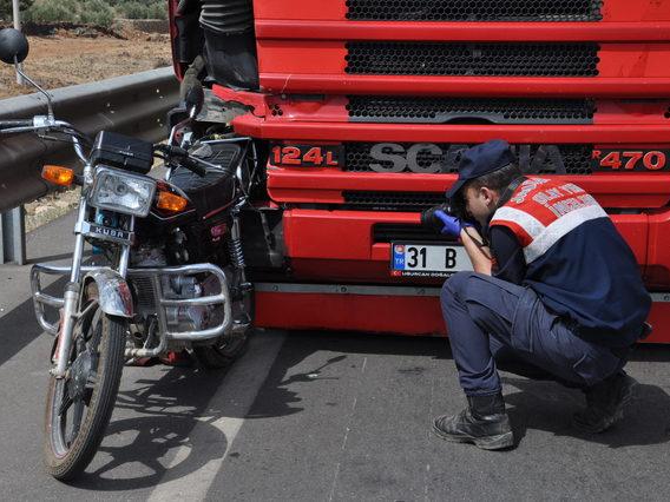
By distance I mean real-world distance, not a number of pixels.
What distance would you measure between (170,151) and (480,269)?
1.43m

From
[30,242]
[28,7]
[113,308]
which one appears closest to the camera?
[113,308]

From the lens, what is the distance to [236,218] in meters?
5.25

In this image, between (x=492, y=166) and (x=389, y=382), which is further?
(x=389, y=382)

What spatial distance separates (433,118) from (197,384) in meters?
1.73

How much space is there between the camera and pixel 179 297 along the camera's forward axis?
4.59 meters

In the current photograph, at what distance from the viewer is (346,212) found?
5.30 meters

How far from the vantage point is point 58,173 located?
14.0ft

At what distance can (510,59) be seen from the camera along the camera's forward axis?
5.02 metres

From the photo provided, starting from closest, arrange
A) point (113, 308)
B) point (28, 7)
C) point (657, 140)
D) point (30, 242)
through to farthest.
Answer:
1. point (113, 308)
2. point (657, 140)
3. point (30, 242)
4. point (28, 7)

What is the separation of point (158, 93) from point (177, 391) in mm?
5009

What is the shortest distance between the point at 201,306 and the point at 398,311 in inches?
51.5

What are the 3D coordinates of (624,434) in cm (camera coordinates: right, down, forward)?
(125, 79, 459)

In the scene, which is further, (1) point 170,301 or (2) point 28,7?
(2) point 28,7

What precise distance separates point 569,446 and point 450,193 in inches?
46.2

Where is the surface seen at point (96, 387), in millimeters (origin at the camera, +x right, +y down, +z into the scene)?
(-904, 515, 4046)

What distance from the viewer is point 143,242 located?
457 cm

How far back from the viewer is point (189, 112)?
16.1 feet

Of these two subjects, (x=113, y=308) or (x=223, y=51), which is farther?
(x=223, y=51)

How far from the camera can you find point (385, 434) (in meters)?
4.56

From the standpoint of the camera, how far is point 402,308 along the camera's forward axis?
5.55 metres

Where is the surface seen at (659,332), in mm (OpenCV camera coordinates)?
(1647, 416, 5413)

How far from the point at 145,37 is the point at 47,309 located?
32.6 metres
